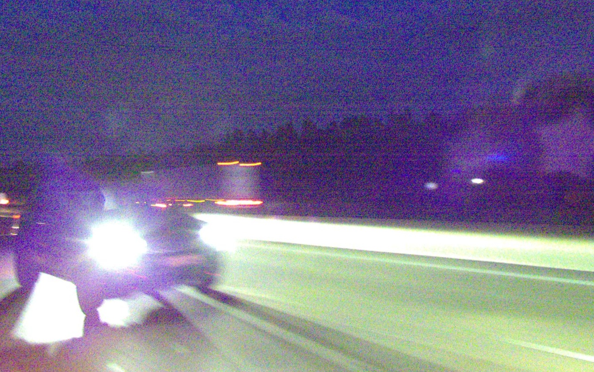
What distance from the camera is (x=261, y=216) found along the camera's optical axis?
1489 cm

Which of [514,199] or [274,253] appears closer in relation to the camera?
[274,253]

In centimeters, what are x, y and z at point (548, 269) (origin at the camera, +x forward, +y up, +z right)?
(777, -152, 471)

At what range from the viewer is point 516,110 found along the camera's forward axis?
4199 cm

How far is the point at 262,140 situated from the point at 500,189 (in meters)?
42.7

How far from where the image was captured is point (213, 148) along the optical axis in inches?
2722

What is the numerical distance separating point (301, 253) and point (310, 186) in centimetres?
3827

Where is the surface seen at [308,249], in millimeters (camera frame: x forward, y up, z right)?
(11910, -1665, 335)

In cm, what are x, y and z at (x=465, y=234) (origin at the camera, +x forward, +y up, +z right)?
(956, -105, 381)

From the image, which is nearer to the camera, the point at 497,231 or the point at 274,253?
the point at 497,231

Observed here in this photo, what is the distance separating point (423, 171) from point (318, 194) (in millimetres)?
11356

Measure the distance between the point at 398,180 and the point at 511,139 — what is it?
10.5 metres

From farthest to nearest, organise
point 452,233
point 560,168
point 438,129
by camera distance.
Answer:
point 438,129 → point 560,168 → point 452,233

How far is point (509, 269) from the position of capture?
7966mm

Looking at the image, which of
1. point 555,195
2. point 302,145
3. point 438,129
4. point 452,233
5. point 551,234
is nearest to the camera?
point 551,234

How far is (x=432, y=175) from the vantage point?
126 feet

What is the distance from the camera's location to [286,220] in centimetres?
1398

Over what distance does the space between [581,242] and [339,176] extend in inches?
1485

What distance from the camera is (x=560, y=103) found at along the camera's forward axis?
41067 mm

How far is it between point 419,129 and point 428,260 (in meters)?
44.0

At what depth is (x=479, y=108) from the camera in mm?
42017

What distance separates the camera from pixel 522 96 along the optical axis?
40984 millimetres

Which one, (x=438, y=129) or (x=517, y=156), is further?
(x=438, y=129)
